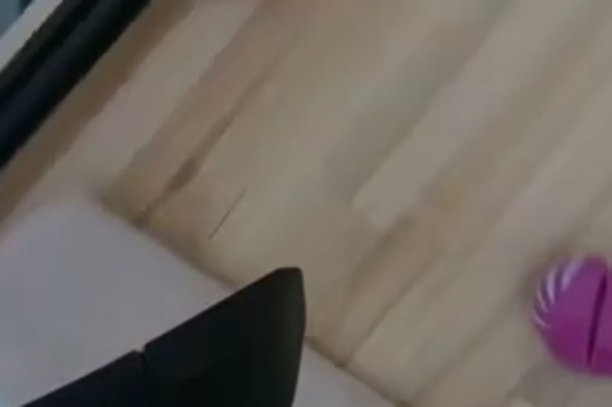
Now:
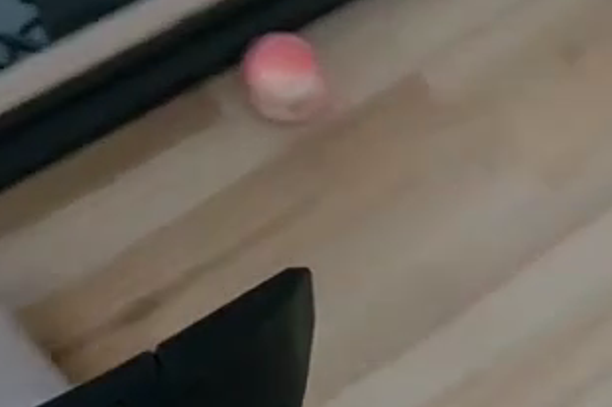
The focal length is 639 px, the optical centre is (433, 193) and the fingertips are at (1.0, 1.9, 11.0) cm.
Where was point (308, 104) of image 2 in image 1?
out of view
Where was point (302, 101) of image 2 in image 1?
out of view
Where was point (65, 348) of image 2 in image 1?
[142, 217]
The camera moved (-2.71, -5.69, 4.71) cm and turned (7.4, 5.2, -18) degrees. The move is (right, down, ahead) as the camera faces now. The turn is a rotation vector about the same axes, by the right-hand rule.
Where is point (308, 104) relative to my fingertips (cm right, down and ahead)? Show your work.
Match in image 1: out of view, so can't triangulate
Estimated depth ≈ 24.5 cm
Right of the camera = (x - centre x) * depth / focal length = (308 - 433) * 24.5 / 639 = -4.8 cm
Down from the camera = (y - centre y) * depth / focal length = (104 - 193) * 24.5 / 639 = -3.4 cm
Offset = (right, down, depth) - fingertips = (-4.8, -3.4, 24.5) - (1.0, 1.9, 11.0) = (-5.8, -5.3, 13.5) cm
Would closing now pinch that exact spot? no
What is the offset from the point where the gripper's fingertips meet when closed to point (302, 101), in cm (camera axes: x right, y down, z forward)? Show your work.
Match in image 1: out of view, so can't triangulate
Estimated depth ≈ 24.1 cm
Right of the camera = (x - centre x) * depth / focal length = (302 - 433) * 24.1 / 639 = -4.9 cm
Down from the camera = (y - centre y) * depth / focal length = (101 - 193) * 24.1 / 639 = -3.5 cm
Offset = (right, down, depth) - fingertips = (-4.9, -3.5, 24.1) - (1.0, 1.9, 11.0) = (-5.9, -5.4, 13.1) cm
Would closing now pinch that exact spot? no
